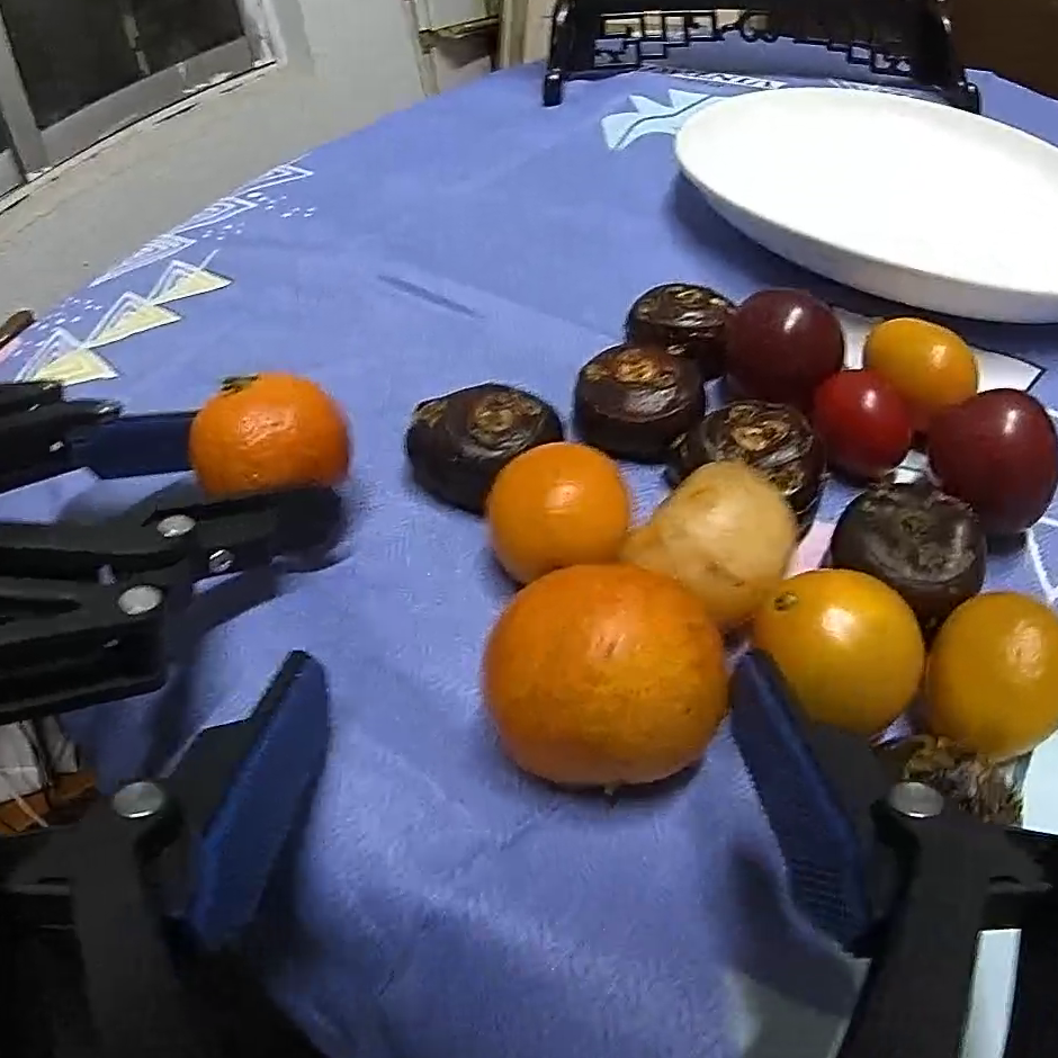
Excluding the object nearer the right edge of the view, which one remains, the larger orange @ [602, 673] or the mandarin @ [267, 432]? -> the mandarin
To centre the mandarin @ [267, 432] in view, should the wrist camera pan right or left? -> left
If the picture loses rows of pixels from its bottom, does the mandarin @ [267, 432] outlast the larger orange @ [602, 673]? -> yes
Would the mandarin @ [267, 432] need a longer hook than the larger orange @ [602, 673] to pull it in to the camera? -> yes
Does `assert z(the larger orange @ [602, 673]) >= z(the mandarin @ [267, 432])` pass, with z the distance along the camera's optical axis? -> no
